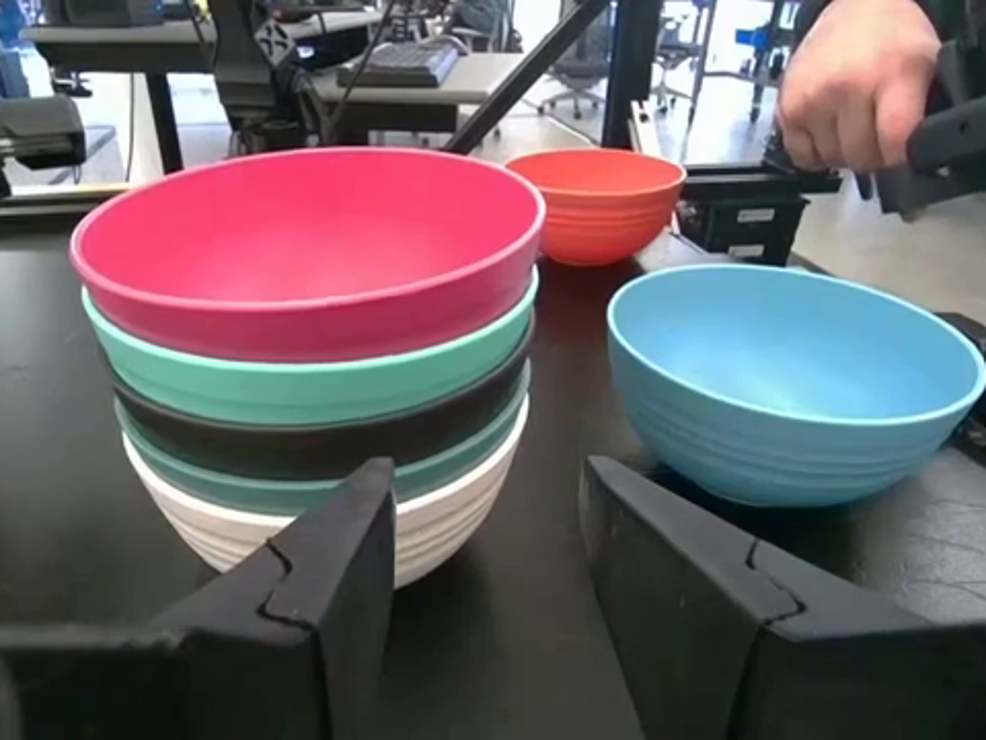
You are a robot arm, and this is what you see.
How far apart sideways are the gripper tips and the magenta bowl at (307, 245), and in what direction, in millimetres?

64 left

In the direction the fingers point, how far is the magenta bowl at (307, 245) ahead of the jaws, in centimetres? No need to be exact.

19

